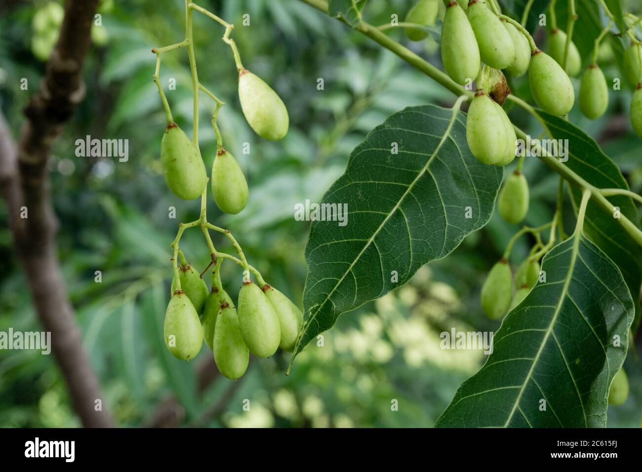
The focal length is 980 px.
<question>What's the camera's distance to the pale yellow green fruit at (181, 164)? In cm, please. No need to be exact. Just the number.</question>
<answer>25</answer>
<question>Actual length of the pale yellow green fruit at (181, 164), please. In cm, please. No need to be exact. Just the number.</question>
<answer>2</answer>
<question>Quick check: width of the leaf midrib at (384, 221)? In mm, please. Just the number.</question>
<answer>1</answer>
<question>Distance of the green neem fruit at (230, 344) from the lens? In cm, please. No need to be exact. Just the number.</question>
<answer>26</answer>
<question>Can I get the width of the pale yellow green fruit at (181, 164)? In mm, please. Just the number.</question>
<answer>10</answer>
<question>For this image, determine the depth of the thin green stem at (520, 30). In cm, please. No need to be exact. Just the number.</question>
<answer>26</answer>
